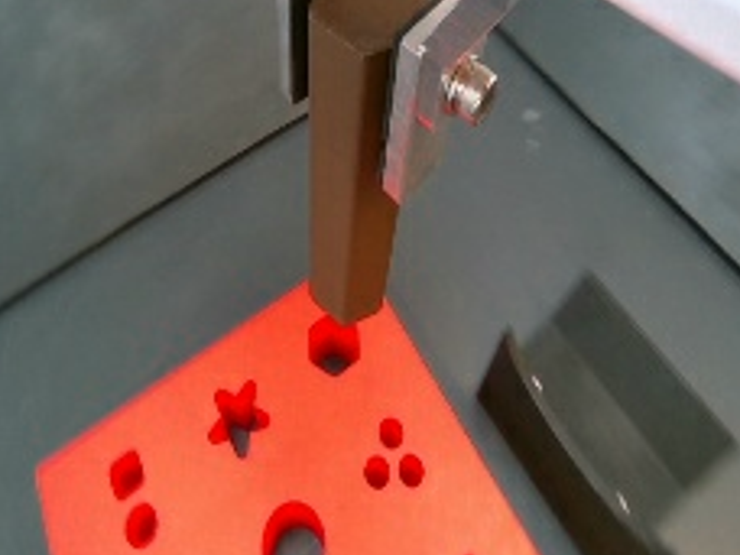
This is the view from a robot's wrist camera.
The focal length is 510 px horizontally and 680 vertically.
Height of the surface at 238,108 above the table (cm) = 2.8
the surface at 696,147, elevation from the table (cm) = 2.9
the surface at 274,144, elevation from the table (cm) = 0.0
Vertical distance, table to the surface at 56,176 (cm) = 4.5
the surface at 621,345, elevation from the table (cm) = 2.6
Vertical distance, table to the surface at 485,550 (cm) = 4.9
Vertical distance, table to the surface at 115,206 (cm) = 1.8
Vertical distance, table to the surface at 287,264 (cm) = 0.0
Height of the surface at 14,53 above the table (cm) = 10.3
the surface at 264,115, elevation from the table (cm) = 1.8
